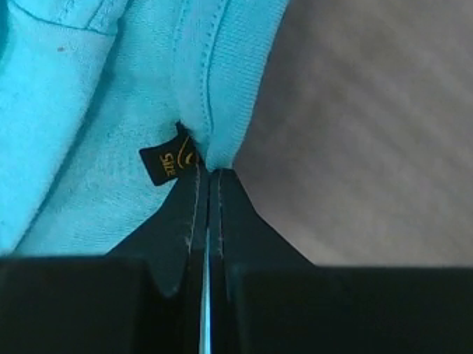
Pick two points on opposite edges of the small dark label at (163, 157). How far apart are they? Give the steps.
Real span ≈ 1.3 cm
Endpoints: (146, 167), (191, 142)
Span in pixels = sqrt((191 - 146)^2 + (167 - 142)^2) = 51 px
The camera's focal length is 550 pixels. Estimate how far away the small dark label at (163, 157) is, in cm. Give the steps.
Distance from the camera = focal length * real span / span in pixels = 550 * 1.3 / 51 = 14.0 cm
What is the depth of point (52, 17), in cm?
12.8
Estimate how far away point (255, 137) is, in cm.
15.0
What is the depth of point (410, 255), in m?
0.16
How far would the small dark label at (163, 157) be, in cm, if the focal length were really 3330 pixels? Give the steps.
Distance from the camera = focal length * real span / span in pixels = 3330 * 1.3 / 51 = 84.9 cm
